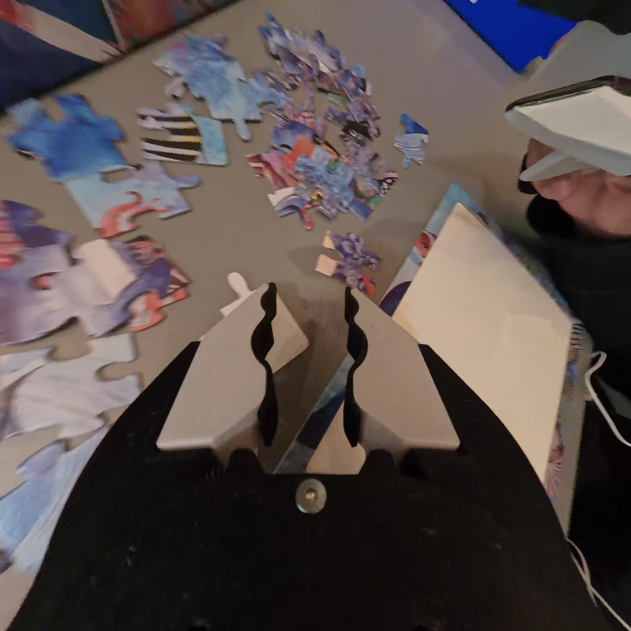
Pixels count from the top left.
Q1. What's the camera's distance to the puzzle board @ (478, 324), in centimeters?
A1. 22.9 centimeters

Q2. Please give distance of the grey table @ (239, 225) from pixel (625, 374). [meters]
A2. 0.419 meters

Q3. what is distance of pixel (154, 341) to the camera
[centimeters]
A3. 13.5 centimeters

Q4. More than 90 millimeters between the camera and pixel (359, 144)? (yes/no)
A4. yes

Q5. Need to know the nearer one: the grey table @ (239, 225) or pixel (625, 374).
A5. the grey table @ (239, 225)

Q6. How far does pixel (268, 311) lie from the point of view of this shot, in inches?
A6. 4.4 inches

